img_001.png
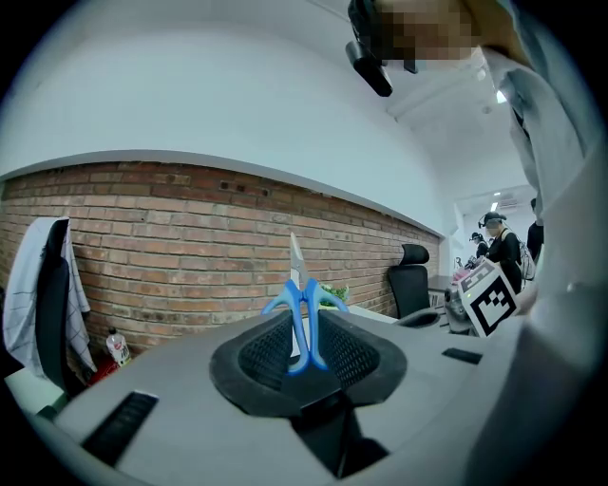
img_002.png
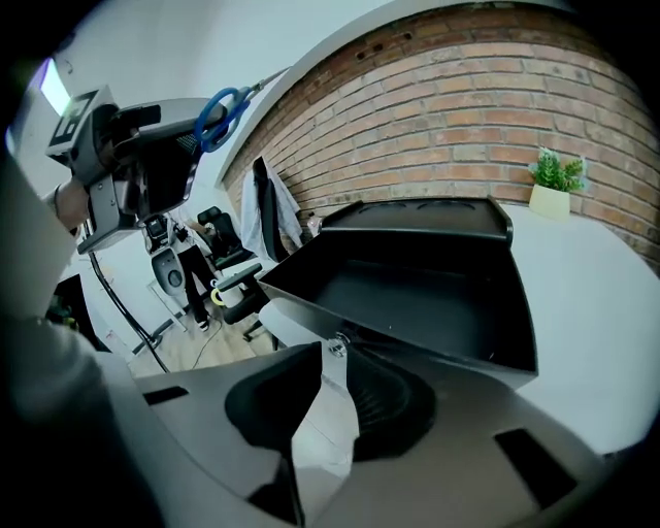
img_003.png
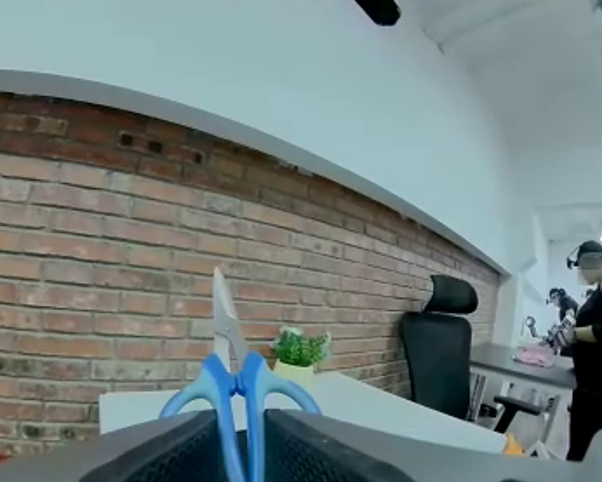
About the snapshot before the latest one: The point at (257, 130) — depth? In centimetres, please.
90.7 centimetres

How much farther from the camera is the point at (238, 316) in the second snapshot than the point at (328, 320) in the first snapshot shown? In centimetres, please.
73.4 centimetres

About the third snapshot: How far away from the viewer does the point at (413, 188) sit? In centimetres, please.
114.0 centimetres

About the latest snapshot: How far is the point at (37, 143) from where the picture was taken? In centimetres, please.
44.0 centimetres

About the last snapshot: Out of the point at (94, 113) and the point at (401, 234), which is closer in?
the point at (94, 113)

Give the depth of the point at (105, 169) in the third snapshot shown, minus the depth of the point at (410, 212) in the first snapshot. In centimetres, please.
-64.8 centimetres

